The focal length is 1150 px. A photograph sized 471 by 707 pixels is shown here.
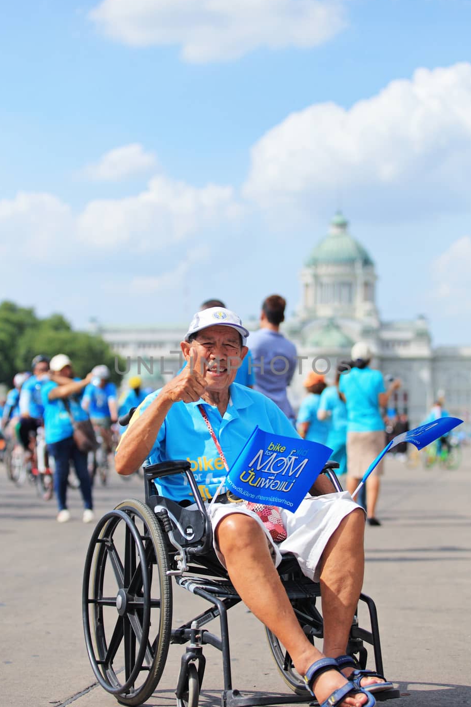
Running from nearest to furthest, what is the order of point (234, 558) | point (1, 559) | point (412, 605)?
1. point (234, 558)
2. point (412, 605)
3. point (1, 559)

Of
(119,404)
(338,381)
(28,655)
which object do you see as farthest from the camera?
(119,404)

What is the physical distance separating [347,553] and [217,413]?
0.78 meters

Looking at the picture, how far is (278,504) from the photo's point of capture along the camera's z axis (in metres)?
3.90

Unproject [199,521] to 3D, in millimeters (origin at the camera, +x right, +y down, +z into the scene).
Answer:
(-120, 562, 3856)

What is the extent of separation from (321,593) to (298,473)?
421mm

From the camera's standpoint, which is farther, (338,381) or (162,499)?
(338,381)

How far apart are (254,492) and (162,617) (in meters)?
0.51

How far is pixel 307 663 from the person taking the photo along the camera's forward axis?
3.52 metres

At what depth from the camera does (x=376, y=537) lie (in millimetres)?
10383

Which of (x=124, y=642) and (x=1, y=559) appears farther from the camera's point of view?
(x=1, y=559)

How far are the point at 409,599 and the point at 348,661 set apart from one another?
303 cm

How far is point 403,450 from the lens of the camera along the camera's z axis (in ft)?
41.5

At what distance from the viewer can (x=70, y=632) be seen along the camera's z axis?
559cm

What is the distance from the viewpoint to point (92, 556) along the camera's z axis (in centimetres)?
431

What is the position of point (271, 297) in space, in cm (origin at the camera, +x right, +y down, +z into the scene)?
(27, -42, 861)

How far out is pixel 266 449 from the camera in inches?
152

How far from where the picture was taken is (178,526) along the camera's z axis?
3944 millimetres

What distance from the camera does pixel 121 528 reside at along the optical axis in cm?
1009

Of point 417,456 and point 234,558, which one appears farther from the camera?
point 417,456

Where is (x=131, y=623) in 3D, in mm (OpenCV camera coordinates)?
(-368, 956, 4073)

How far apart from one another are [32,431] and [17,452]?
2.83m

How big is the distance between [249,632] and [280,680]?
44.7 inches
